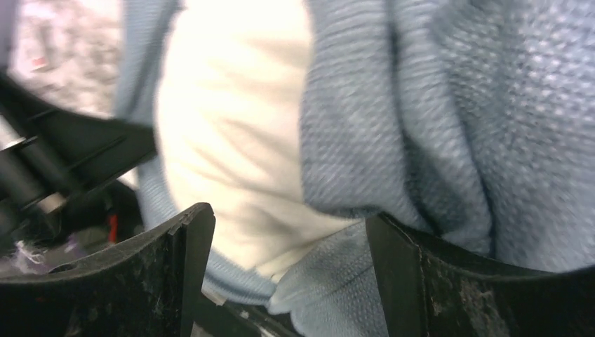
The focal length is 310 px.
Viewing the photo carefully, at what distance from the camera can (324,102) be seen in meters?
0.10

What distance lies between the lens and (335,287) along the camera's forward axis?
16.2 cm

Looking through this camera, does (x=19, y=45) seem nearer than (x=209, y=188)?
No

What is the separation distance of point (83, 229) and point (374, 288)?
42.0 centimetres

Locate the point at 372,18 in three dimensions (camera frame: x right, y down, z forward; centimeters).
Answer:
(2.2, -4.6, 9.1)

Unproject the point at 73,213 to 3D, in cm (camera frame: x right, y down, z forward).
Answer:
(-28.7, 5.4, 38.2)

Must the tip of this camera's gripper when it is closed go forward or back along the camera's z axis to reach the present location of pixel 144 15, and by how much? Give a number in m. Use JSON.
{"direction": "forward", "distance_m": 0.042}

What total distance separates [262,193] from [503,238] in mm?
111

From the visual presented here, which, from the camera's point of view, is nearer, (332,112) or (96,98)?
(332,112)

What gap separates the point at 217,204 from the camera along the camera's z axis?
0.18 m

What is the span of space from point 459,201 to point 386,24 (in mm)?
60

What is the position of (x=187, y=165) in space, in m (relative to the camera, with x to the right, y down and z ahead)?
(-0.068, -0.003, 0.184)

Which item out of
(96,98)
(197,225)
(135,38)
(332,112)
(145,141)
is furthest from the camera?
(96,98)

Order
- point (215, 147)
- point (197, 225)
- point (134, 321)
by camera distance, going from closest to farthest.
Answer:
point (134, 321), point (197, 225), point (215, 147)

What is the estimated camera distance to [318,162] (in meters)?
0.10

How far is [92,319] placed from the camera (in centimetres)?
6.4

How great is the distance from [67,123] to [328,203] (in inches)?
8.45

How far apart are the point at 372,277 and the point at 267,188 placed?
0.230 ft

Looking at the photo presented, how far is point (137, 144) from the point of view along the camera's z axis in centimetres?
25.1

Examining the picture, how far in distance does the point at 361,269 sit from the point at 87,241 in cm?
46.7

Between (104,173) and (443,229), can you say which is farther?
(104,173)

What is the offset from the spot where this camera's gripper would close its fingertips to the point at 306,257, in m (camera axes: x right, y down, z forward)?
(0.010, 0.031, 0.024)

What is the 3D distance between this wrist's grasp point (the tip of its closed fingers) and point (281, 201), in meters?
0.02

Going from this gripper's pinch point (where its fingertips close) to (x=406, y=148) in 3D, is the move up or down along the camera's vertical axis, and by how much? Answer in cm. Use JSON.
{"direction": "up", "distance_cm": 2.6}

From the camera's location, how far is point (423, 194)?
10.3 cm

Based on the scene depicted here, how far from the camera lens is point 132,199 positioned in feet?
1.38

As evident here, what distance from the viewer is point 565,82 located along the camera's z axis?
0.236ft
